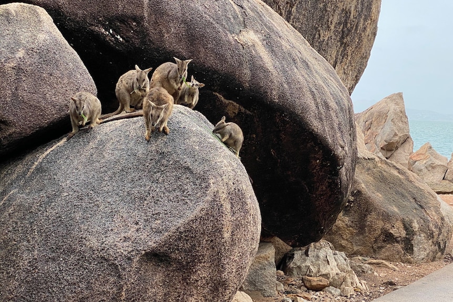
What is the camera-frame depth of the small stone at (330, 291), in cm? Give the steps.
Edge pixels: (324, 288), (340, 294)
True size across the view: about 32.5 cm
Apparent size = sqrt((340 - 324)^2 + (294 - 288)^2) = 17 px
Focal length: about 470 px
Depth = focal length * true size / apparent size = 470 * 32.5 / 17 = 898.5 cm
